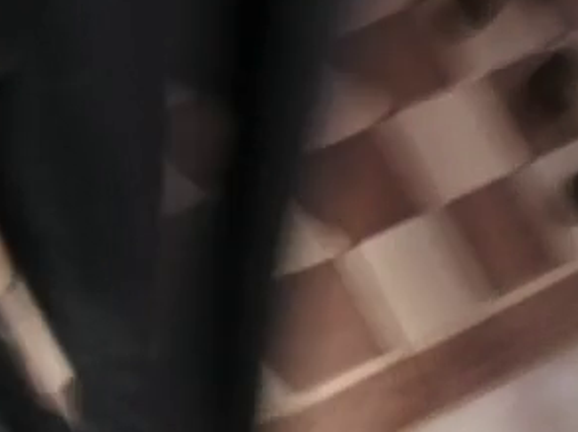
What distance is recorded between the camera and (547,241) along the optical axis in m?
0.291

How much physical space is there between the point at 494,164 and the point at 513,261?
3.0 cm

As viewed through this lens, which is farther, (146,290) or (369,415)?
(369,415)

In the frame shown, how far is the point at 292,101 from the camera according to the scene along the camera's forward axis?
0.387 feet

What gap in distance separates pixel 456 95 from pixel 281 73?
19.5cm

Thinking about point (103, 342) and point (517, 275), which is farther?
point (517, 275)

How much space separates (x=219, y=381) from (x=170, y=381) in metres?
0.014

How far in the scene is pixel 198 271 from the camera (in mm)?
121

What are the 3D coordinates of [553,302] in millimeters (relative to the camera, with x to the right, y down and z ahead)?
(76, 25, 285)

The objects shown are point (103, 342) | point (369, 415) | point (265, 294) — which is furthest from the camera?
point (369, 415)

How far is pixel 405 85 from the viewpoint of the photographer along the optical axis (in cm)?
30.3

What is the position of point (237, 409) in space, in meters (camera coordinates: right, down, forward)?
(-0.006, 0.024, 0.122)

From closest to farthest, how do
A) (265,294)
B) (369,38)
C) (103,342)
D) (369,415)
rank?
(103,342) < (265,294) < (369,415) < (369,38)

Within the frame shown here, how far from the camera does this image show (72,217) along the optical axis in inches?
3.71

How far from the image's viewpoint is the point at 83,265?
0.316 ft

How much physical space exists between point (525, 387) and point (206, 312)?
0.204 m

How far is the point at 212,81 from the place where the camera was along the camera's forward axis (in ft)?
0.384

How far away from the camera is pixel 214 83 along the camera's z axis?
0.117 m

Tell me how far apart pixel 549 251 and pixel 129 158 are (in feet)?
0.710

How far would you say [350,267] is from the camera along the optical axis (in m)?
0.285

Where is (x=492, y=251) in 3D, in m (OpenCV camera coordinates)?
(0.059, 0.010, 0.289)

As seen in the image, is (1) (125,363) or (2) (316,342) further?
(2) (316,342)

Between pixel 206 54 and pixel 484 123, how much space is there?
20.0cm
